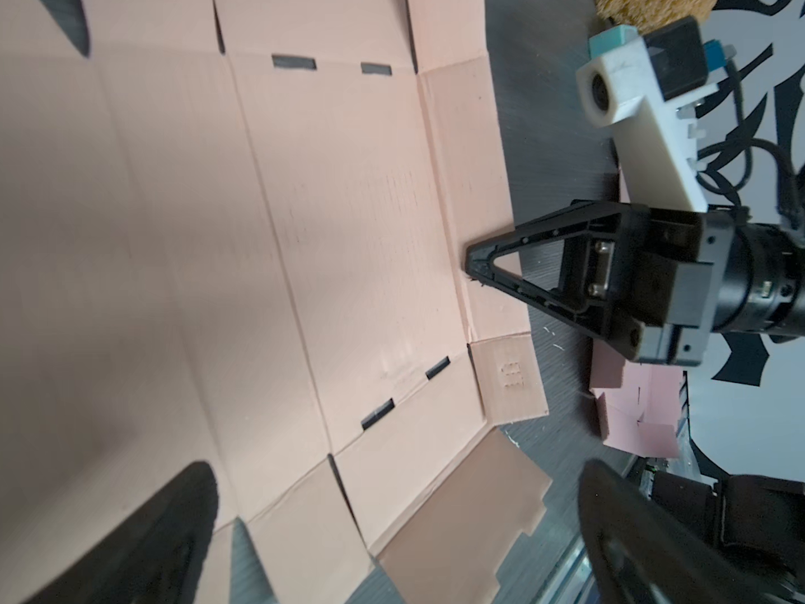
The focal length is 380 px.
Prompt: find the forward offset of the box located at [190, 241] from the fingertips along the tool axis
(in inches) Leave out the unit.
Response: 2.1

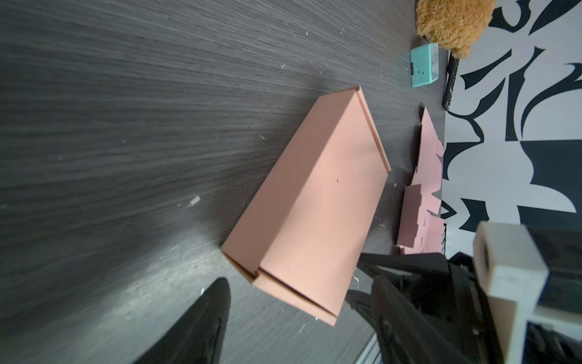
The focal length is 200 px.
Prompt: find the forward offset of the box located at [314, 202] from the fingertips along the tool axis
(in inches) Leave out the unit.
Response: 2.1

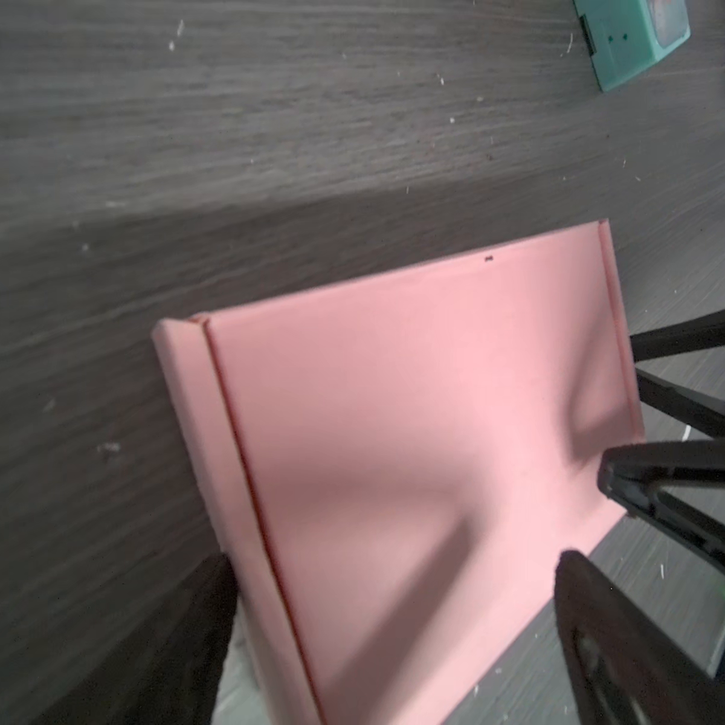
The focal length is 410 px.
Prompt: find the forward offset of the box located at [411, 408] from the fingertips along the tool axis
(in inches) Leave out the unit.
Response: 0.8

